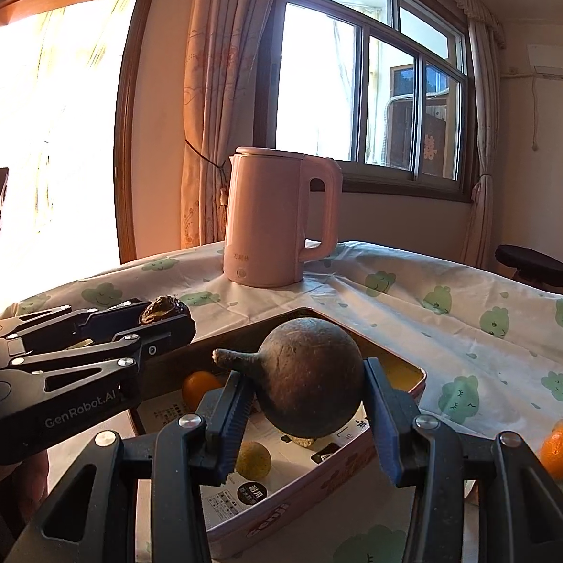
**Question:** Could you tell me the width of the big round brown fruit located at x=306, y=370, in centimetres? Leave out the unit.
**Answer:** 4.2

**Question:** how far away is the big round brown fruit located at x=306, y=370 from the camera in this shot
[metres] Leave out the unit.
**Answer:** 0.097

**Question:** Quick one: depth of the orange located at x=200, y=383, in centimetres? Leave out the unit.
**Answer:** 20.6

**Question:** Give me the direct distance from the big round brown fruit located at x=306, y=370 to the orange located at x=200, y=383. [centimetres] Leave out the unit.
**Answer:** 14.3

